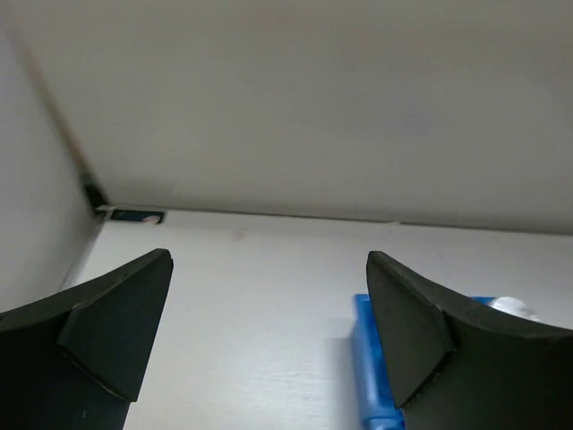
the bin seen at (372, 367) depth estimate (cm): 41.3
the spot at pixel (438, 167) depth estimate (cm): 60.7
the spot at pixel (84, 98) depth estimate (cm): 55.2
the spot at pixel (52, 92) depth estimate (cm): 54.8
